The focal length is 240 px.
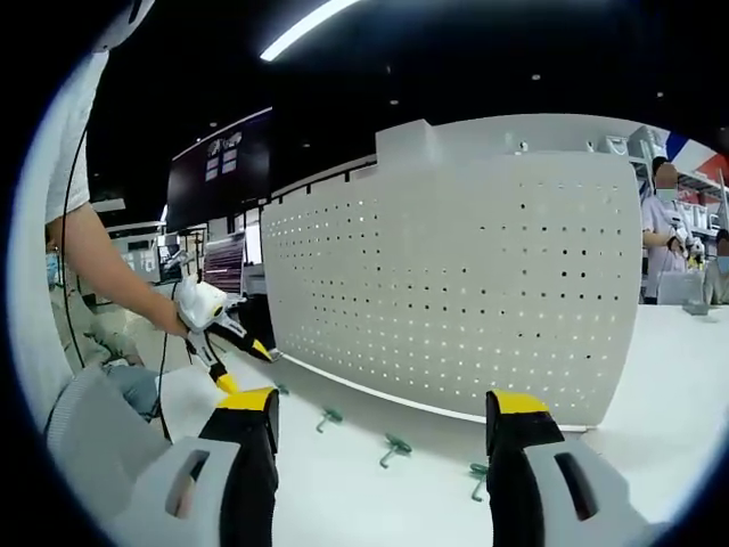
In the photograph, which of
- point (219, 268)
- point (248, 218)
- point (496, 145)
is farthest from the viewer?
point (248, 218)

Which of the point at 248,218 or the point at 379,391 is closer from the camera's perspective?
the point at 379,391

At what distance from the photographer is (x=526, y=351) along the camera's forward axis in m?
0.257

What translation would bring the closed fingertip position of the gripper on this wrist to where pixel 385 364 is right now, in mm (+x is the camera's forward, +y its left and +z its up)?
(258, 0, -84)

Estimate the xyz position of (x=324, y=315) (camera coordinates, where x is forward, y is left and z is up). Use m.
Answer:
(0.451, 0.104, -0.066)

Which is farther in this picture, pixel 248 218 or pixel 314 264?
pixel 248 218

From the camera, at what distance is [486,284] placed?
27.7 cm

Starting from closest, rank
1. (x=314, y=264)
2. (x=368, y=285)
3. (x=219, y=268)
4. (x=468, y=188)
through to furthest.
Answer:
(x=468, y=188) < (x=368, y=285) < (x=314, y=264) < (x=219, y=268)

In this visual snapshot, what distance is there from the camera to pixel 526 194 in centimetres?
23.1

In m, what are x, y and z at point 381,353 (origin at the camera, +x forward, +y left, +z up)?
(0.388, -0.004, -0.122)

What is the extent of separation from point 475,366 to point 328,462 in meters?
0.239

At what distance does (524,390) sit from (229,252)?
0.958m

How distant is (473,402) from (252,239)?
5600mm

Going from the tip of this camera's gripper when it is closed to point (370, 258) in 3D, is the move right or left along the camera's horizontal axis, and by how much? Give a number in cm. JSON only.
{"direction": "left", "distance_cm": 2.3}

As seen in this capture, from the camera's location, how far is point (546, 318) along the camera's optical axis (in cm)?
23.9

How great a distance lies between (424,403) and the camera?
0.356 meters

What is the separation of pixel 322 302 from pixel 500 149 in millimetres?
2719

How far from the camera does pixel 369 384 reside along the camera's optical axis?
1.364 ft

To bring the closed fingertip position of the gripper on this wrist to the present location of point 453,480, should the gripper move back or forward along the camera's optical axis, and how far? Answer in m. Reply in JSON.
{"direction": "forward", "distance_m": 0.074}

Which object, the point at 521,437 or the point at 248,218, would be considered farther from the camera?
the point at 248,218

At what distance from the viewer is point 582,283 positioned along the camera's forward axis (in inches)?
8.17

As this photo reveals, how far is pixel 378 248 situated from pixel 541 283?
23.1 cm

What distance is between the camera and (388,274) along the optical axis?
0.354 metres

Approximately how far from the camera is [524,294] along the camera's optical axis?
10.00 inches

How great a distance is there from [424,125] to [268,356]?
3038mm

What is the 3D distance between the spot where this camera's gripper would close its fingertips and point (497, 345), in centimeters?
21.0

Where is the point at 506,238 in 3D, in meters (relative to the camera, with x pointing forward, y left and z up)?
(0.255, -0.151, 0.049)
